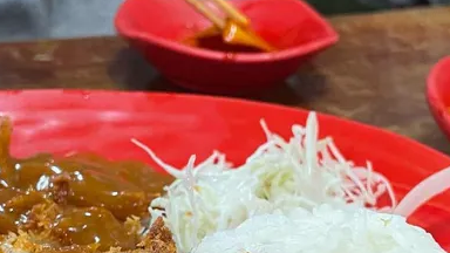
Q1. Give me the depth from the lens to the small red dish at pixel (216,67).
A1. 19.1 inches.

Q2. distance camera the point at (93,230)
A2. 14.3 inches.

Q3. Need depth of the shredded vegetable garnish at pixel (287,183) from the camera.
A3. 16.1 inches.

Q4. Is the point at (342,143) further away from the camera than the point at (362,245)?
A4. Yep.

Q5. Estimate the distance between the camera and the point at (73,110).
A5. 17.4 inches.

